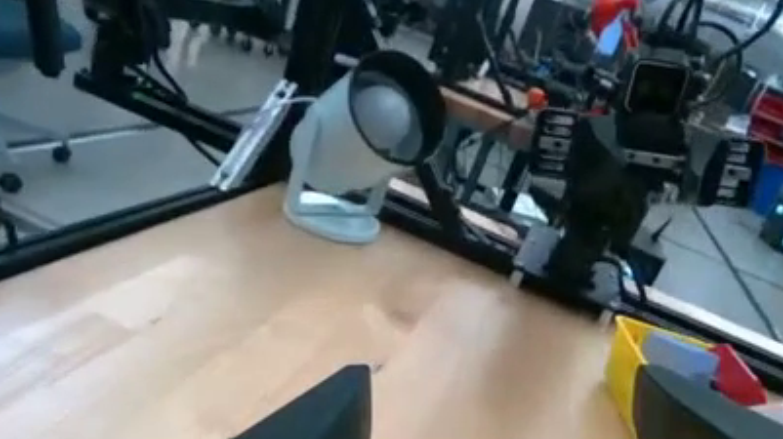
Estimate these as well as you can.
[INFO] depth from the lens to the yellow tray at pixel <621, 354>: 528 mm
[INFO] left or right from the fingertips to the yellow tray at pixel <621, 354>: right
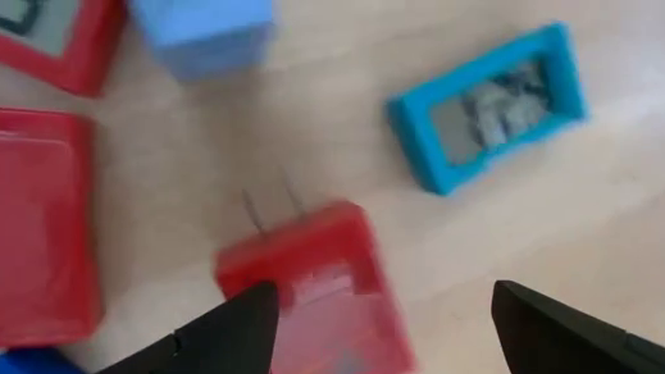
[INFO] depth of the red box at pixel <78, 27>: 101 mm
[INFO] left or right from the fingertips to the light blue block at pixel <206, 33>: left
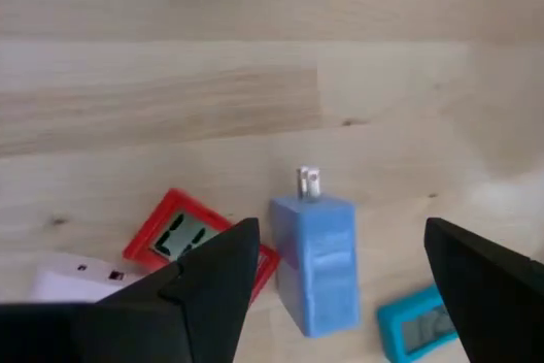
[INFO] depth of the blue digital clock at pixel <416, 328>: 200 mm
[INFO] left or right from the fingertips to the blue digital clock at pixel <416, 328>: right
